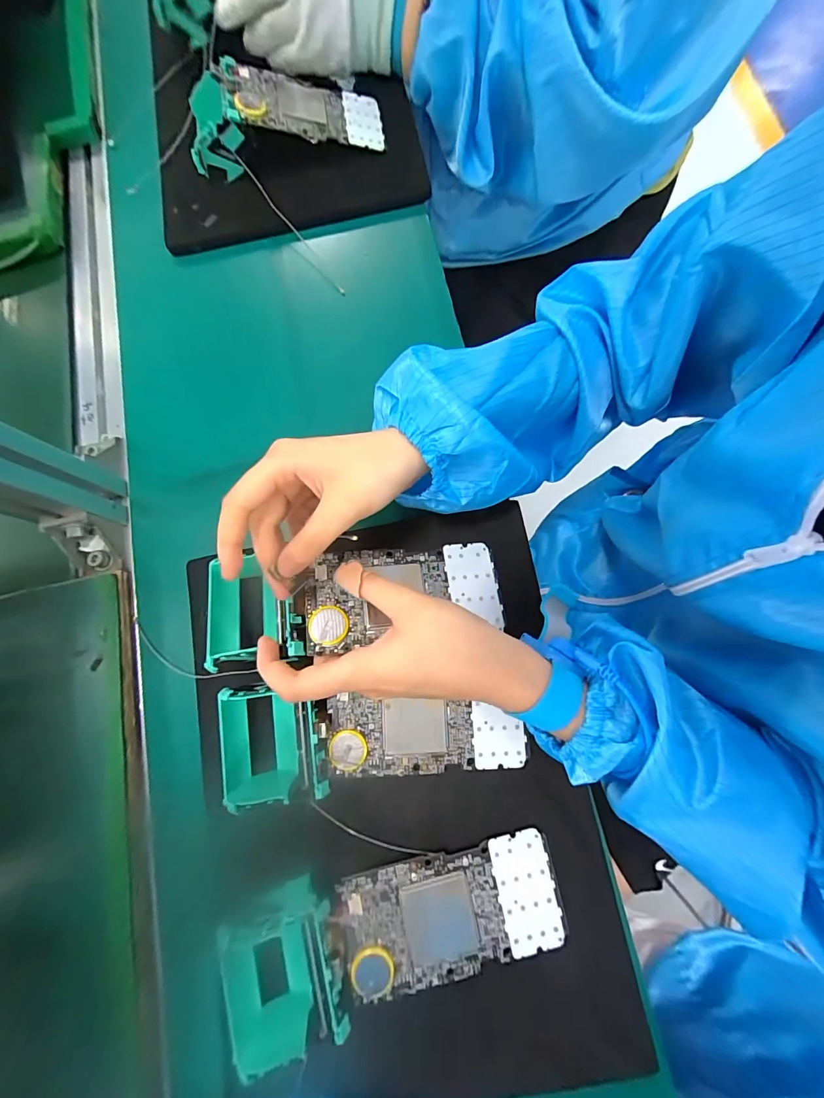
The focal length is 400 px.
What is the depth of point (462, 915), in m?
0.231
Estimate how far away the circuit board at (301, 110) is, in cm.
34.7
